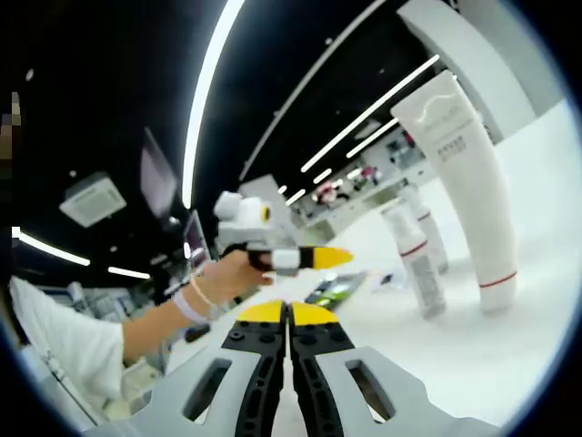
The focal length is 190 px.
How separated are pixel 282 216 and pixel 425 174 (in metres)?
3.409

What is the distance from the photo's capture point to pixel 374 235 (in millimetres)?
585

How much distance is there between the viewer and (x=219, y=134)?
2.968 metres

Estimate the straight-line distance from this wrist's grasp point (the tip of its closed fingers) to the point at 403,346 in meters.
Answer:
0.112

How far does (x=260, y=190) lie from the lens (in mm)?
4844

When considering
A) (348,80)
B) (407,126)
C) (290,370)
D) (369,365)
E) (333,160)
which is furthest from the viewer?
(333,160)

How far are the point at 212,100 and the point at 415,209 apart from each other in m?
2.871

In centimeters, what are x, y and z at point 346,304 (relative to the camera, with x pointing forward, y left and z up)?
(27.7, -9.0, -13.4)

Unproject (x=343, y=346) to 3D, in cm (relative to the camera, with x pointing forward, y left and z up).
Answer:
(6.1, -2.1, -4.9)

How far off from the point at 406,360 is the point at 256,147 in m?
4.082

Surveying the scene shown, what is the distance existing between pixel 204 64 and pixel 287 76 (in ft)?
4.765

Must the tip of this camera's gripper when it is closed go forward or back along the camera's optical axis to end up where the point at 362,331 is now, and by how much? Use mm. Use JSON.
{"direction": "forward", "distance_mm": 62}

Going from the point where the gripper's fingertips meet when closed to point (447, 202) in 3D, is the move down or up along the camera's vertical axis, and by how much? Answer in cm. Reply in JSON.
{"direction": "up", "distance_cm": 10.2}

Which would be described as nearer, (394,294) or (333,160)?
(394,294)

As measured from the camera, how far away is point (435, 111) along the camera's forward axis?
0.084 meters

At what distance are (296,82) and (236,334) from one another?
325.7 centimetres

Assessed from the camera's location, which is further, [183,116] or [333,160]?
[333,160]

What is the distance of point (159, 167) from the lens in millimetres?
721

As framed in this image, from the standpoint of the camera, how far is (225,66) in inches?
68.11

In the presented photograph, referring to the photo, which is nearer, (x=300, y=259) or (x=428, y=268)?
(x=428, y=268)

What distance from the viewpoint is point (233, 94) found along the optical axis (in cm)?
224.5

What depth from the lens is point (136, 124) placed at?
162.2 cm

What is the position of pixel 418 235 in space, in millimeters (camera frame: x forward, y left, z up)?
(138, -109, -13)

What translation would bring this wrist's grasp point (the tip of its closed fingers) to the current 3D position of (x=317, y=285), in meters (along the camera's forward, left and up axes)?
(0.313, -0.055, -0.101)

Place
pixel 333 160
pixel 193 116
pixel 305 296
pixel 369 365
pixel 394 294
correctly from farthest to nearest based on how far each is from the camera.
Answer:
pixel 333 160
pixel 193 116
pixel 305 296
pixel 394 294
pixel 369 365

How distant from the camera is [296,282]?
56.7cm

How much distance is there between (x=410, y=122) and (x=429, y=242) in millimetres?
158
